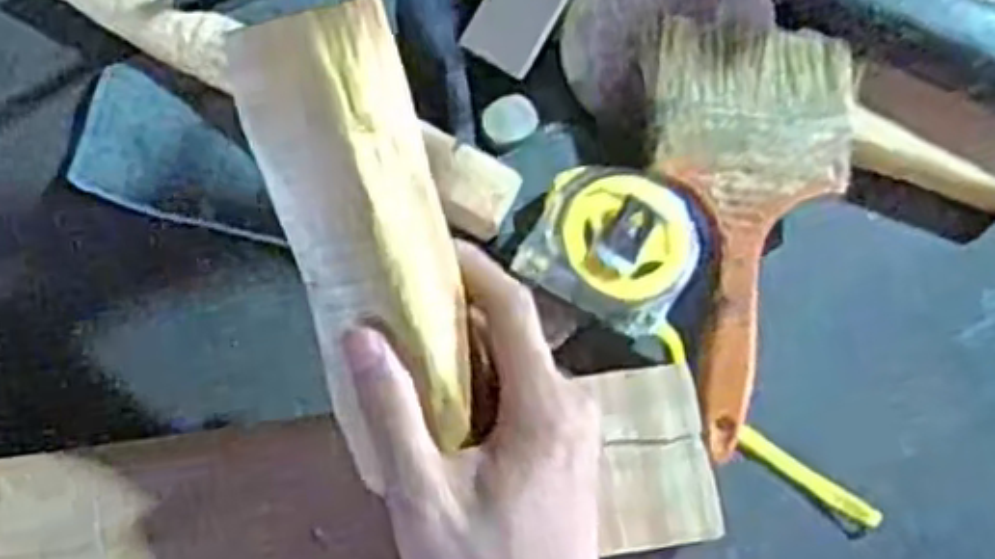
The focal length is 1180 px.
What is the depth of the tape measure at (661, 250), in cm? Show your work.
Edge pixels: (526, 235), (883, 520)
Physical size ~ 20.2 cm
Size in pixels = sqrt((883 - 526)**2 + (520 - 235)**2) = 457 px
Distance from the camera = focal length * physical size / size in pixels = 1180 * 20.2 / 457 = 52.2 cm
